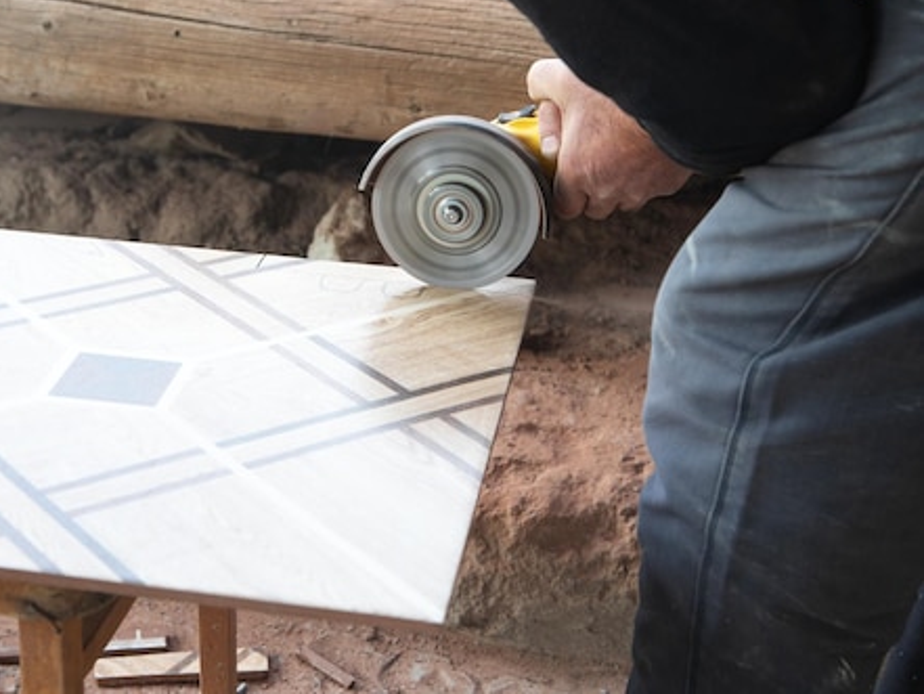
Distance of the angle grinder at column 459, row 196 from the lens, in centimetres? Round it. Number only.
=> 156
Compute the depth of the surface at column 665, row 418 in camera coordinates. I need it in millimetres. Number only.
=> 1429
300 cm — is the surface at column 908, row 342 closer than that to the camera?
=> Yes
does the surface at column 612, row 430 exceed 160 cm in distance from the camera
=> Yes
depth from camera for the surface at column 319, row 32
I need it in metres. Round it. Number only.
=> 2.16
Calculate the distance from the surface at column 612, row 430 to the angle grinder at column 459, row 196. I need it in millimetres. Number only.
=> 569
